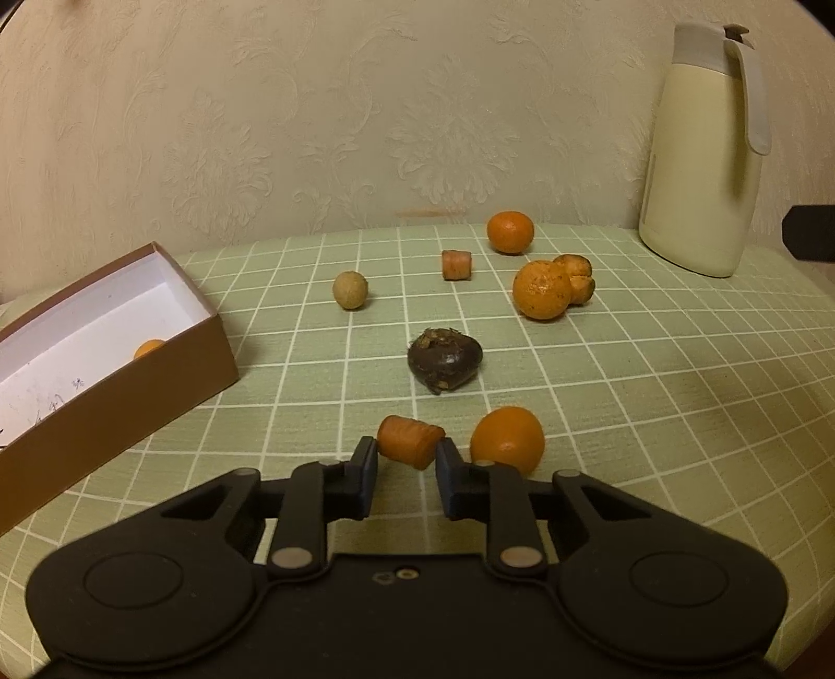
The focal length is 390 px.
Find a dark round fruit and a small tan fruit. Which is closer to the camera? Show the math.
Dark round fruit: at (444, 360), depth ≈ 18.8 cm
Small tan fruit: at (350, 289), depth ≈ 24.7 cm
Depths: 18.8 < 24.7
Closer: dark round fruit
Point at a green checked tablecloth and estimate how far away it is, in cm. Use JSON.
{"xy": [652, 396], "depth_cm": 18.5}
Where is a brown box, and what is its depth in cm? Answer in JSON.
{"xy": [120, 340], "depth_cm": 24.6}
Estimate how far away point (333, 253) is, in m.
0.335
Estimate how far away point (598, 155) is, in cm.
35.2
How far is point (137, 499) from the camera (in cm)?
14.3
